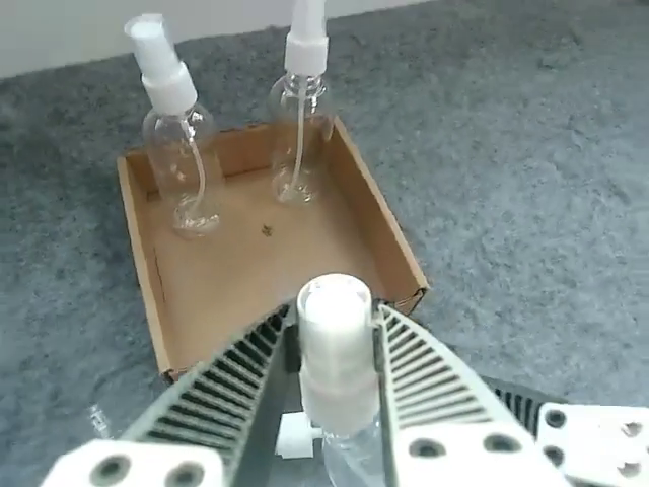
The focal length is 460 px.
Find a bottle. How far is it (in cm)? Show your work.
Pixel: (178, 129)
Edges: (143, 130), (212, 118)
Apparent span = √((212 − 143)² + (130 − 118)²) = 70 px
Physical span ≈ 4.9 cm
Distance from the camera = focal length × physical span / apparent span = 460 × 4.9 / 70 = 32.2 cm
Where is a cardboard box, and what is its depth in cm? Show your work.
Pixel: (208, 286)
Edges: (137, 269), (384, 200)
Apparent span = √((384 − 137)² + (269 − 200)²) = 256 px
Physical span ≈ 19.0 cm
Distance from the camera = focal length × physical span / apparent span = 460 × 19.0 / 256 = 34.1 cm
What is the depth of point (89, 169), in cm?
42.2
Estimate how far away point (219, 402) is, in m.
0.092
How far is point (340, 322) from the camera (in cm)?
12.0
